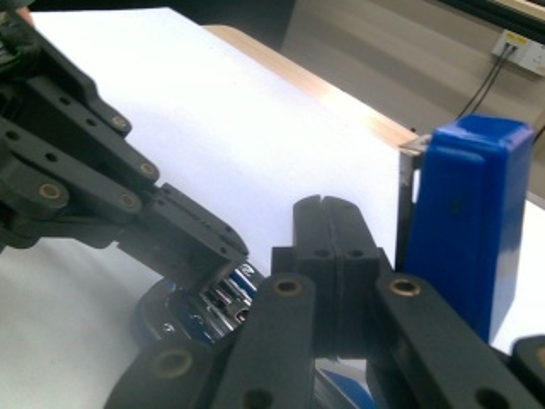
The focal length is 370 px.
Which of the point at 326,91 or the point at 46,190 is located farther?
the point at 326,91

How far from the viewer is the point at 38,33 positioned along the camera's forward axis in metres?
0.132

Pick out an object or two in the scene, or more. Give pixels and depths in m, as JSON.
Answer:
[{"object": "raised blue top cover", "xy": [465, 222], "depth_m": 0.065}]

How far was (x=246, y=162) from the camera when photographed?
26.0cm

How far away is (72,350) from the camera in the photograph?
14.5 cm

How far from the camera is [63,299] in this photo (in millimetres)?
159

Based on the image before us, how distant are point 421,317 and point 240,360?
1.17 inches

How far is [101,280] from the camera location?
0.554ft

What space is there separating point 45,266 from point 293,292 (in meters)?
0.146

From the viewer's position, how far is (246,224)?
216 millimetres

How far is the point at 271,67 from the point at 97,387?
0.391 m

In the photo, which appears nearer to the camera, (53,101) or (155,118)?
(53,101)

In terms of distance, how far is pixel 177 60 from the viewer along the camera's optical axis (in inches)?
14.24

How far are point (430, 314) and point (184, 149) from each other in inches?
8.74

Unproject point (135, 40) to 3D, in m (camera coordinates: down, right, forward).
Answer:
(-0.165, -0.137, 0.375)

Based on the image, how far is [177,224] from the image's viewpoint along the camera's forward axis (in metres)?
0.125

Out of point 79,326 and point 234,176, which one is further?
point 234,176

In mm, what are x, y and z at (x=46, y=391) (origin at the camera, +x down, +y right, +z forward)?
(66, -79, 133)
